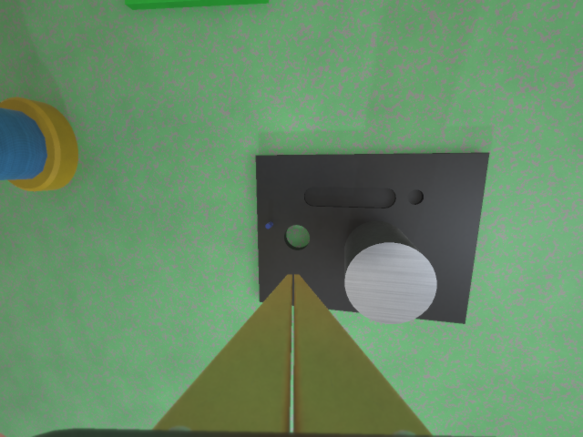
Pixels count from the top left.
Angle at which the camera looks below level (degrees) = 74
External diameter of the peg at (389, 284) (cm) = 5
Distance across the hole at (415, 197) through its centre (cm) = 1
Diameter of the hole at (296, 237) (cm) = 2
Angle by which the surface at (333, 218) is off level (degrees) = 0
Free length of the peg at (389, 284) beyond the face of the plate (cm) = 6
